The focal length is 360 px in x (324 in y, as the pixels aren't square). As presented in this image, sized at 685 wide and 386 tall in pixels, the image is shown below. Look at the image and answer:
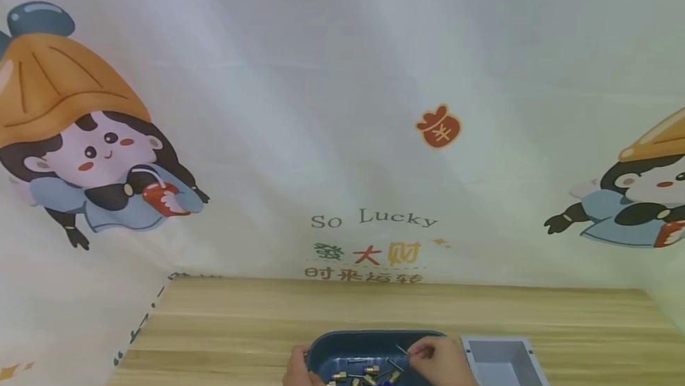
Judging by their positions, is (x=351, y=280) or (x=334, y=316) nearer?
(x=334, y=316)

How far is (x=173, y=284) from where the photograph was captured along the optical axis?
77.2cm

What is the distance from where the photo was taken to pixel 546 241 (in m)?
0.630

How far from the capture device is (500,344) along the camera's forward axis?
602 mm

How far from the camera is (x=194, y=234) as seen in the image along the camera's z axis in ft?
2.179

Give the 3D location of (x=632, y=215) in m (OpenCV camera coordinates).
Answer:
(0.447, 0.040, 0.547)

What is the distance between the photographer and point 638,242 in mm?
595

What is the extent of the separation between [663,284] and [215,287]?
87.1cm

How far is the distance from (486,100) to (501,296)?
49.8 cm

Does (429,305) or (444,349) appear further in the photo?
(429,305)

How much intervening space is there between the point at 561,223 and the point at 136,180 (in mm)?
687

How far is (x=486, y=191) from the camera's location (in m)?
0.532

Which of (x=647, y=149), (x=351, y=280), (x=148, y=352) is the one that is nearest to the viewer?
(x=647, y=149)

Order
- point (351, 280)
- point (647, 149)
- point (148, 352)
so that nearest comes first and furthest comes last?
point (647, 149)
point (148, 352)
point (351, 280)

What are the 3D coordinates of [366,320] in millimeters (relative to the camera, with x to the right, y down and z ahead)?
(44, 263, 666)

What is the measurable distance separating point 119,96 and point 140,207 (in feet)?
0.698

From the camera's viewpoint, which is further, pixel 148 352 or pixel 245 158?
pixel 148 352

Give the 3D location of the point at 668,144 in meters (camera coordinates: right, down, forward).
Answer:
(0.406, -0.067, 0.442)

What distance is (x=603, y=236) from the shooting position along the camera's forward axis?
0.602 meters

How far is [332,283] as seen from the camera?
0.776 m

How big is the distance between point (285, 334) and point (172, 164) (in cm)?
37.5

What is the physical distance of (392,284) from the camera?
76.9cm

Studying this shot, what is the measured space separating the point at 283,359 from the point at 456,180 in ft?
1.396
